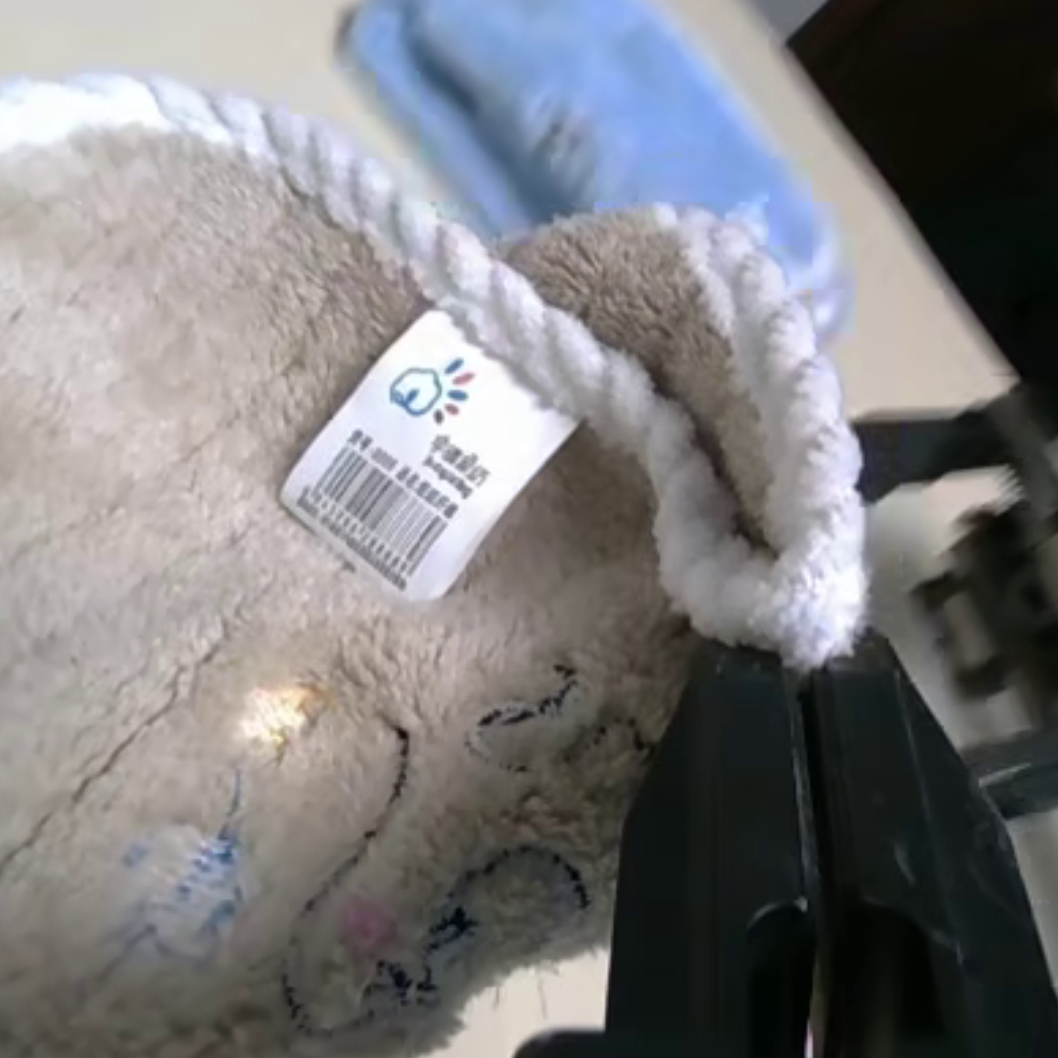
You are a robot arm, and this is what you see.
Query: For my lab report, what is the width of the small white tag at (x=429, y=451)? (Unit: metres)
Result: 0.033 m
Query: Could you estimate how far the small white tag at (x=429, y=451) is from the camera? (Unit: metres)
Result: 0.139 m
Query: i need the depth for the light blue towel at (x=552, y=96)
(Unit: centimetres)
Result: 32.4 cm
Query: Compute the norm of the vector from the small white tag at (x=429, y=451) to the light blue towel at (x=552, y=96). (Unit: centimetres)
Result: 21.9 cm
